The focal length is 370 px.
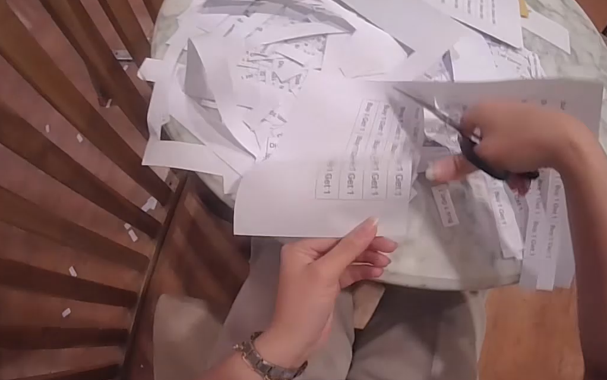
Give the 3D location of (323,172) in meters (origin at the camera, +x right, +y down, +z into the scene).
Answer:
(0.014, -0.013, 0.262)

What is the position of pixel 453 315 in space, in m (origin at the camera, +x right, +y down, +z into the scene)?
(0.174, 0.141, 0.379)

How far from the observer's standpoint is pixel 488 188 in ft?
1.071

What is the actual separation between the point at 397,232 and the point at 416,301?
18.8cm

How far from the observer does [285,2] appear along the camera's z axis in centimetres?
40.2

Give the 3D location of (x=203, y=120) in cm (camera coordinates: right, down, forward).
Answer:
(-9.9, -7.1, 35.4)

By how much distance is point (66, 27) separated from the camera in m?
0.460

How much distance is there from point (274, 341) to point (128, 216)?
2.346 ft

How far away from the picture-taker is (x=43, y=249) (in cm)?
107.8

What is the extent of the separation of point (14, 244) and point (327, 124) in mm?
1419

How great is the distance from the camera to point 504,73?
0.374 m

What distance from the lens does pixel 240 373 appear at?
0.778 ft

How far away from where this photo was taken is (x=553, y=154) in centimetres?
18.4

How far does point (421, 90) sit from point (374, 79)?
0.066m

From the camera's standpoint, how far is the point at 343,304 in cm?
44.1

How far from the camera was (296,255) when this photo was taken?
260mm
